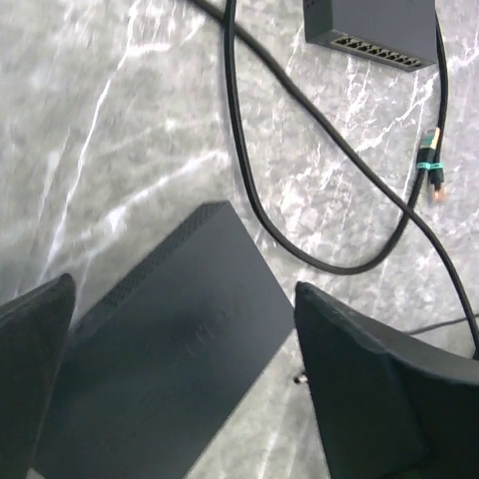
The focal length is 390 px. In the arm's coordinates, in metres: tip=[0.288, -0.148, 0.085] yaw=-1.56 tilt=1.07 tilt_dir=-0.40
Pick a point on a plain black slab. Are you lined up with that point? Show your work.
Plain black slab: at (174, 346)
Going straight down, the gripper lands at: (109, 280)
Gap right in the picture ≈ 0.028 m
Gap up in the picture ≈ -0.034 m
Picture right, in the arm's axes = (cos(yaw), sin(yaw)) = (cos(-1.56), sin(-1.56)) = (0.011, -1.000)
Picture up, in the arm's axes = (-sin(yaw), cos(yaw)) = (1.000, 0.011)
Move = gap right × picture right + gap up × picture up = 0.028 × (0.011, -1.000) + (-0.034) × (1.000, 0.011) = (-0.034, -0.028) m
New position = tip + move = (0.288, -0.148) + (-0.034, -0.028) = (0.254, -0.176) m
Distance to move = √((-0.034)² + (-0.028)²) = 0.044 m
Lined up (within 0.02 m)? 0.044 ≥ 0.02, so no
